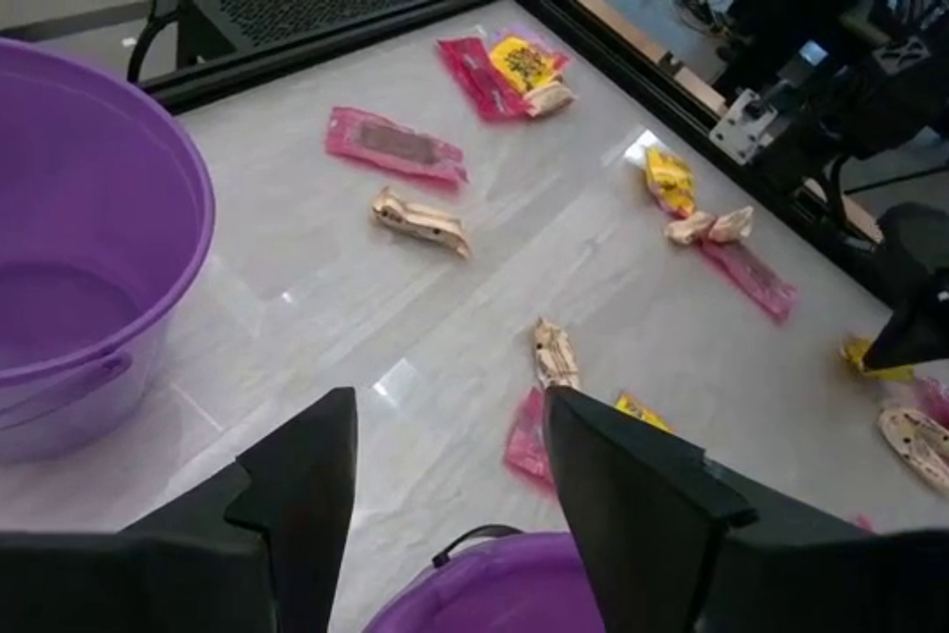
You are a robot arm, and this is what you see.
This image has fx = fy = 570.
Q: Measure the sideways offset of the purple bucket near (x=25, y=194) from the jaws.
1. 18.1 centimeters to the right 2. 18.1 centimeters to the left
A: 2.
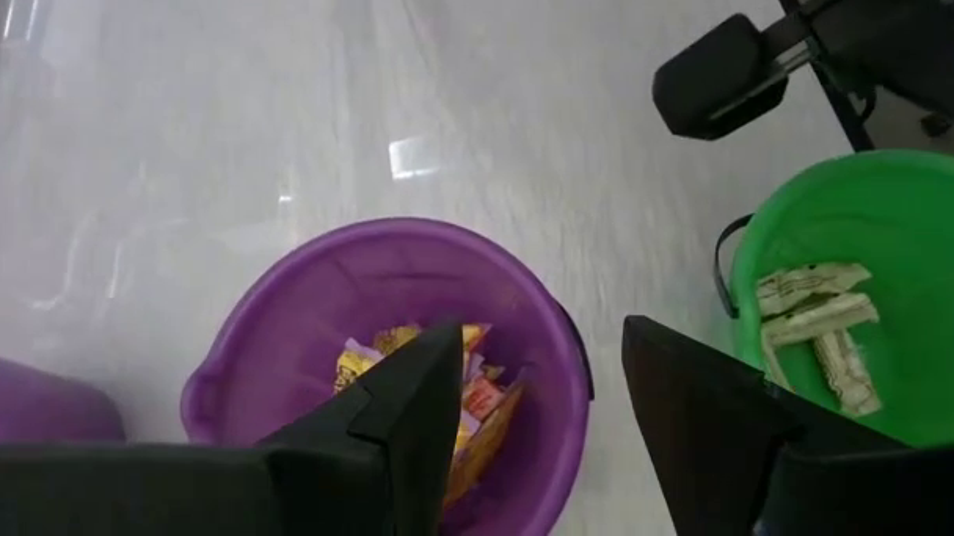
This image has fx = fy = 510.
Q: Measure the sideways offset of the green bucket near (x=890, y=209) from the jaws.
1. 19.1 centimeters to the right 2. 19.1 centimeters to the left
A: 1.
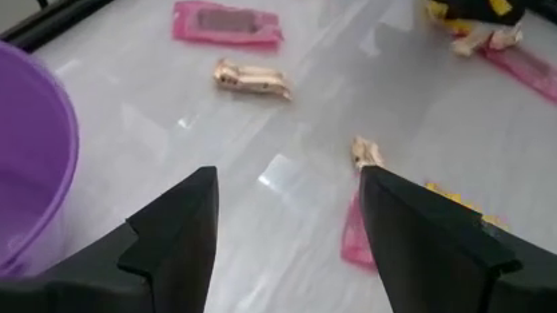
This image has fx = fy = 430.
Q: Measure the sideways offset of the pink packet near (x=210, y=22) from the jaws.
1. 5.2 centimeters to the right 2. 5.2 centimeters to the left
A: 2.
